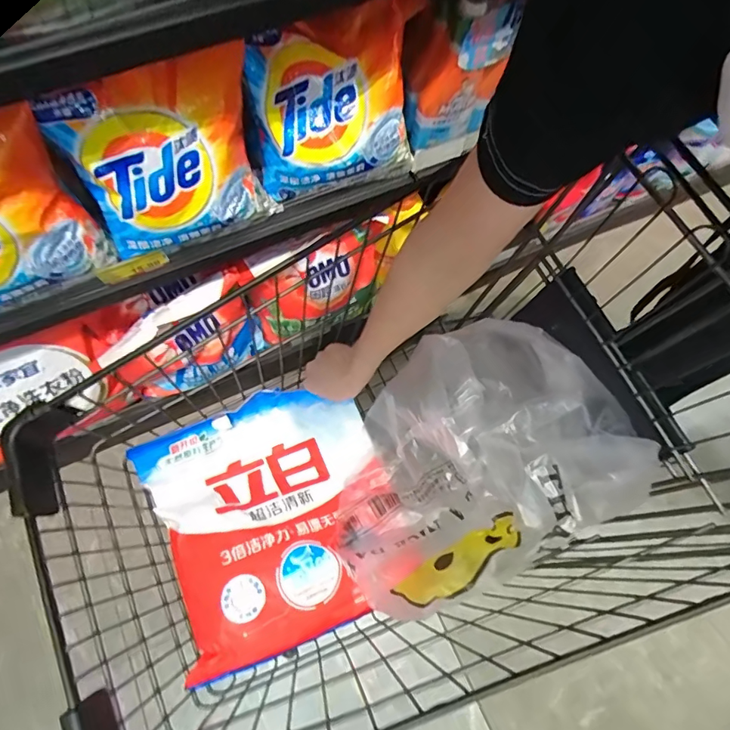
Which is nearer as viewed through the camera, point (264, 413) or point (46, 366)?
point (264, 413)

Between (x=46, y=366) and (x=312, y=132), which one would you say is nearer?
(x=312, y=132)

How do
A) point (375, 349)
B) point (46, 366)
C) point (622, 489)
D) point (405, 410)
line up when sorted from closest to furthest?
point (622, 489), point (375, 349), point (405, 410), point (46, 366)

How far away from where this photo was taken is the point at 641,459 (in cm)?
42.2

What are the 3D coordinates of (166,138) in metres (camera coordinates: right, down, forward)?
(-0.228, -0.260, 0.543)

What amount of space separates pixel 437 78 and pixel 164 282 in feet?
1.613

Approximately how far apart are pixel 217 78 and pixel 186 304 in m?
0.377

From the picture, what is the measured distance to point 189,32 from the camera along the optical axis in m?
0.450

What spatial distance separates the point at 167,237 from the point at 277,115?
0.215 m

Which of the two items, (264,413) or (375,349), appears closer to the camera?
(375,349)

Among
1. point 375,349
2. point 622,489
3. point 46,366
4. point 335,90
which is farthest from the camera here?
point 46,366

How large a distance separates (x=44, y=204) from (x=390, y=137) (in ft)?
1.461

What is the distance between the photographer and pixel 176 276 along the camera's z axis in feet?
2.375

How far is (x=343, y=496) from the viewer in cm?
61.9

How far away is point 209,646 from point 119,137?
1.852 feet

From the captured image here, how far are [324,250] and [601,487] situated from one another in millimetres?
606

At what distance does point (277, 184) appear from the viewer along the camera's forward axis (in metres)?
0.690

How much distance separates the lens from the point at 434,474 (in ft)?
1.797

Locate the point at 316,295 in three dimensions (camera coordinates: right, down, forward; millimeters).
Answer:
(-94, -134, 909)

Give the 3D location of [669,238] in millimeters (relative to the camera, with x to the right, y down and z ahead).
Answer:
(586, -243, 910)

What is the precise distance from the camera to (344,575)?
0.568 metres

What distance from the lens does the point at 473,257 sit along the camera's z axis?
376 mm

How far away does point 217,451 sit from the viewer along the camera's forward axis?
63.3 centimetres
